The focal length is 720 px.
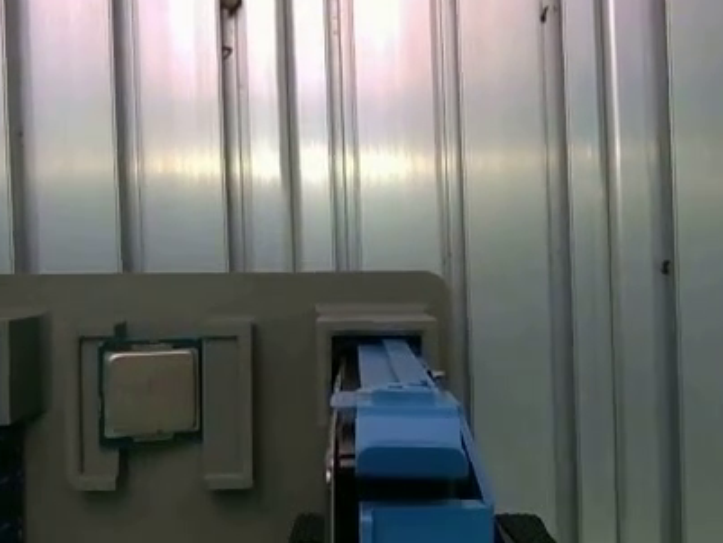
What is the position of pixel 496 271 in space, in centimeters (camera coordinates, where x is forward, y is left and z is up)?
(27.0, -5.1, 0.0)

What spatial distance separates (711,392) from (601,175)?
0.09 metres

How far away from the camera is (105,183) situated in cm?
26.7

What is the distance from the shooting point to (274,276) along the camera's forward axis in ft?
0.85

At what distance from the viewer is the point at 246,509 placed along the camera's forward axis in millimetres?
260

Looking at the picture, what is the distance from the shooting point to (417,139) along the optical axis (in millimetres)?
269

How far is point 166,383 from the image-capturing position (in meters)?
0.25

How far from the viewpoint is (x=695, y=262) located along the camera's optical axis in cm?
27.1

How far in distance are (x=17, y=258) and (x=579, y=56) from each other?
0.737 feet

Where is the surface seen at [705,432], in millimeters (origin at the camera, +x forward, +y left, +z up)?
(271, -132, -61)

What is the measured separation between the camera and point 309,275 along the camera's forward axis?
260 mm

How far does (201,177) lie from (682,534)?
0.748 ft

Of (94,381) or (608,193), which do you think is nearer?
(94,381)

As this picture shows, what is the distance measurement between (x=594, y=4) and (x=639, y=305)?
116mm

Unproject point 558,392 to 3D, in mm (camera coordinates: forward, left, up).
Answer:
(271, -75, -46)

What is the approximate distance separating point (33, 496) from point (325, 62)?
192 mm

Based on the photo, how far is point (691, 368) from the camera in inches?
10.68

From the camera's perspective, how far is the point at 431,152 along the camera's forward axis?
269 millimetres

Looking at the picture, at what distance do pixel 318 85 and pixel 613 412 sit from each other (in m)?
0.17

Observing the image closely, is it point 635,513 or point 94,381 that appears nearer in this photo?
point 94,381
